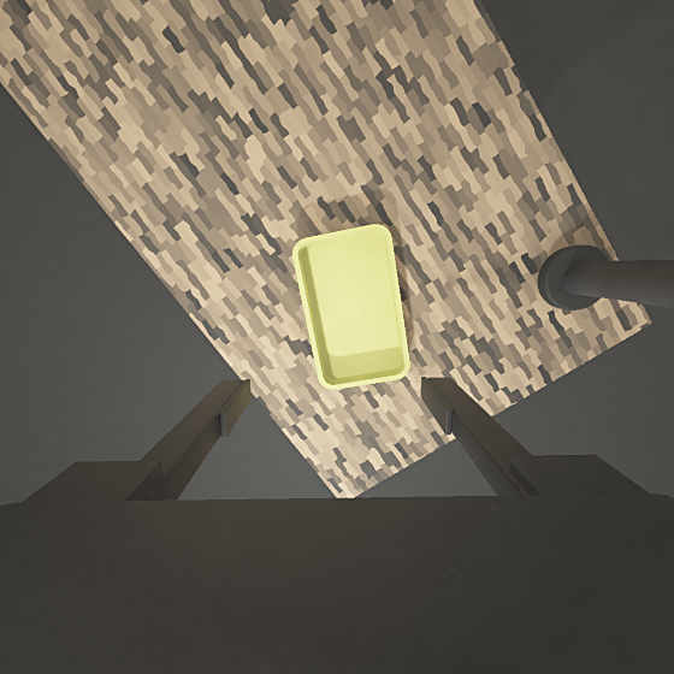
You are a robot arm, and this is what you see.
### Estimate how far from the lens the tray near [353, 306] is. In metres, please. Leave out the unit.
0.459

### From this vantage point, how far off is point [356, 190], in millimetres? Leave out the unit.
428

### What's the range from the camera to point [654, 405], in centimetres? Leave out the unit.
116.9

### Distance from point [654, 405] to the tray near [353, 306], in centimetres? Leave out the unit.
142.3

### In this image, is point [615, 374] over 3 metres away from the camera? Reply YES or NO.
NO.

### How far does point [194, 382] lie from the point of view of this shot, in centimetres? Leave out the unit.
123.0

